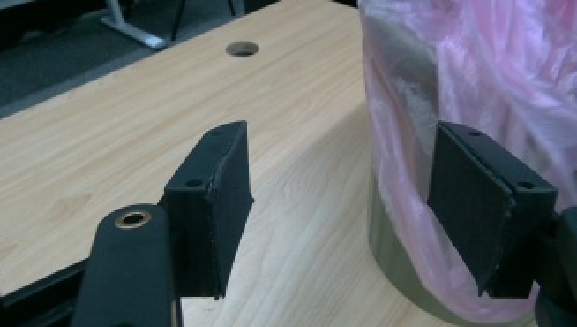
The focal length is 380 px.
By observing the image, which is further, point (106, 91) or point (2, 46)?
point (2, 46)

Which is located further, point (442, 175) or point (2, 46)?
point (2, 46)

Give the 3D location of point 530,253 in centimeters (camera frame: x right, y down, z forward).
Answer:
(4.9, 1.8, 7.5)

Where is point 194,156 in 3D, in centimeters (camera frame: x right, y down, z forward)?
(-2.1, -0.2, 9.0)

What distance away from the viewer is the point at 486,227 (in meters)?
0.079

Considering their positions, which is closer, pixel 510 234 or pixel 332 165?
pixel 510 234

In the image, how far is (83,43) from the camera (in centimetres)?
198.6

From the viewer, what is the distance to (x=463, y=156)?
8.9 centimetres

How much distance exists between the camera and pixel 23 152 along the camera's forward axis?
1.336 feet

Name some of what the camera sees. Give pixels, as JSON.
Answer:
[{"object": "bag", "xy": [482, 41]}]

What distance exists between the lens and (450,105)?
0.523ft

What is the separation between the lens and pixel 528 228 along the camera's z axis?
0.238ft

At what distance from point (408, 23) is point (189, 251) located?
153 millimetres

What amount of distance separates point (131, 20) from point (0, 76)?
0.708 meters

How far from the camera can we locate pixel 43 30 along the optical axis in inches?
80.94

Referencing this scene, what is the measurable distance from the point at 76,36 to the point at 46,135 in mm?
1943

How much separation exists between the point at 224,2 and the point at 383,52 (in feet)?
7.826

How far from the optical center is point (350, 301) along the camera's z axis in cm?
28.6
